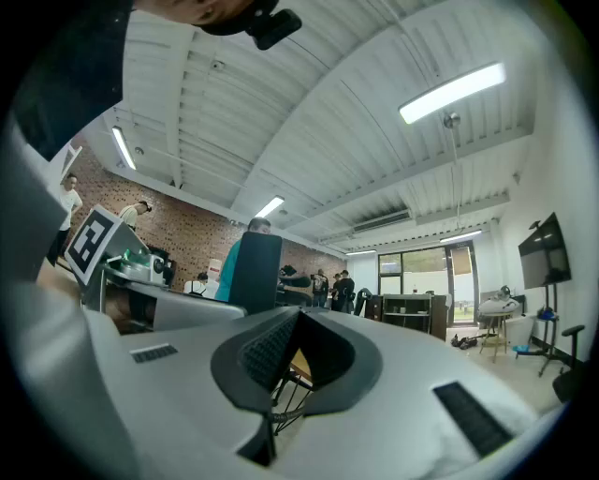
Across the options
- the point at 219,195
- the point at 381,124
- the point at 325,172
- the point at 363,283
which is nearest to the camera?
the point at 381,124

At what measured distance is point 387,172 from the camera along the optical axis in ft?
6.57

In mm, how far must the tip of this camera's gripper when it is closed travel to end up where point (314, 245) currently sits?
5235

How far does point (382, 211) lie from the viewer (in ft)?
10.06

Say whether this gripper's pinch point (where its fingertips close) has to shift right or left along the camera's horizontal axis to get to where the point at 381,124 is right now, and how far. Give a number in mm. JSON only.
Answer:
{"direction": "right", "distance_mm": 985}

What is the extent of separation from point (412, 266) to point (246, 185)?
5.68 meters

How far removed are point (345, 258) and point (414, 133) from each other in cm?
510.9

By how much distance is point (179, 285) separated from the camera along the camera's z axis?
2.61m

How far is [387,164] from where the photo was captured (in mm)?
1854

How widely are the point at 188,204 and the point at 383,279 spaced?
681.7cm

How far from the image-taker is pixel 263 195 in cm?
318.2

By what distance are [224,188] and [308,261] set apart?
137.33 inches

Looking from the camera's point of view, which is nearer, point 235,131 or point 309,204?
point 235,131

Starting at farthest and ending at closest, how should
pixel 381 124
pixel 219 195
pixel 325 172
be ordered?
1. pixel 219 195
2. pixel 325 172
3. pixel 381 124

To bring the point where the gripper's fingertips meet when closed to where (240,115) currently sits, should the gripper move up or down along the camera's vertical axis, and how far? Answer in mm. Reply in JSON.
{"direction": "up", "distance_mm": 1654}

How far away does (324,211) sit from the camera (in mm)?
3180

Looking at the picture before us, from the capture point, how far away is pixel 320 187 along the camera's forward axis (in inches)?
105.52

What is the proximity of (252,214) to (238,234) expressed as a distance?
2.403 ft

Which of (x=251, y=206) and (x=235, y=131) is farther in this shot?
(x=251, y=206)

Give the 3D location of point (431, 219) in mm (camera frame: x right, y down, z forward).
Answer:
(3157, -418, 2659)

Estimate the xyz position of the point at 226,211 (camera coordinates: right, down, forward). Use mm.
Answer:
(-2012, -702, 3558)

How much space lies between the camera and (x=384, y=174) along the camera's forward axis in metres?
2.06

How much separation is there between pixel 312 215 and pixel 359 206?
1.16 meters

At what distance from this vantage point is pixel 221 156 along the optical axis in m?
2.14

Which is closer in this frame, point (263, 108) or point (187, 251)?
point (263, 108)

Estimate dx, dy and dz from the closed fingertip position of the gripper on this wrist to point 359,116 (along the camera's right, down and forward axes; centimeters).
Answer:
(70.6, -146.4, 118.3)

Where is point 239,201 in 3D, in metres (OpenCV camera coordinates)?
(-1.522, -0.902, 3.317)
